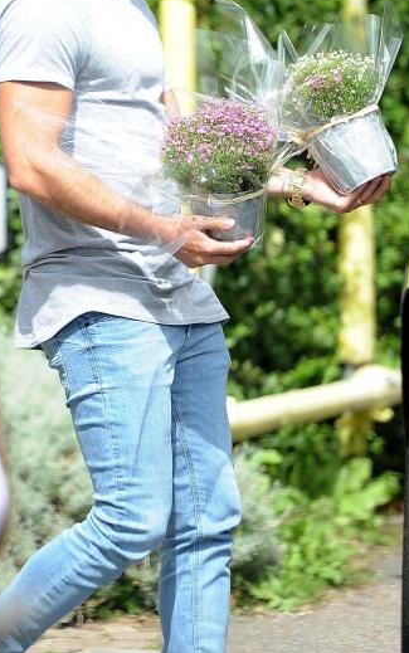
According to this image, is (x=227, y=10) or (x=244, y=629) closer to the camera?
(x=227, y=10)

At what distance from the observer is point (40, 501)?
38.1 ft

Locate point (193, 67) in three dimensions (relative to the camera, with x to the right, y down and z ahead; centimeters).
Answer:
(-4, -89, 1324)

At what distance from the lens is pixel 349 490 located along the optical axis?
15.2m

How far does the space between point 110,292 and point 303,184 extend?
0.59m

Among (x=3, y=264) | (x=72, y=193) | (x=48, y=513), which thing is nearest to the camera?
(x=72, y=193)

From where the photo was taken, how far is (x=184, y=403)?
8.34 meters

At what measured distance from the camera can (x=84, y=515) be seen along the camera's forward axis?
1188 centimetres

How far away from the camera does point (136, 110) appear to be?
8083mm

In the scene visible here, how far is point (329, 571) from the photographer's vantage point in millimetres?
12915

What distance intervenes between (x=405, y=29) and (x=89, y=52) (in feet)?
27.7

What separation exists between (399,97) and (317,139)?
7955 millimetres

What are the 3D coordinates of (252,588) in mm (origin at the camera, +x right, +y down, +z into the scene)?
(152, 834, 12358)

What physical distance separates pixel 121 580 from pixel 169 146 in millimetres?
4137

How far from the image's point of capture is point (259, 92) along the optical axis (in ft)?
26.4

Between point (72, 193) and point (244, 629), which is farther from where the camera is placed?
point (244, 629)

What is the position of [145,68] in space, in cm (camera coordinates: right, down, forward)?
(-12, -54, 808)

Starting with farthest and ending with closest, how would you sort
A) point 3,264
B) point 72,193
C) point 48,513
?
1. point 3,264
2. point 48,513
3. point 72,193

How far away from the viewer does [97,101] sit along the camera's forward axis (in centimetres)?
799

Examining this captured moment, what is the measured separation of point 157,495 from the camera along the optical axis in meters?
8.00

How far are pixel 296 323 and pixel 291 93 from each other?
23.9 ft

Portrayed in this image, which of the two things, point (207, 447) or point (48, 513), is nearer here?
point (207, 447)

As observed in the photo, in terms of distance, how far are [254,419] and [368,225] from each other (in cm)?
178
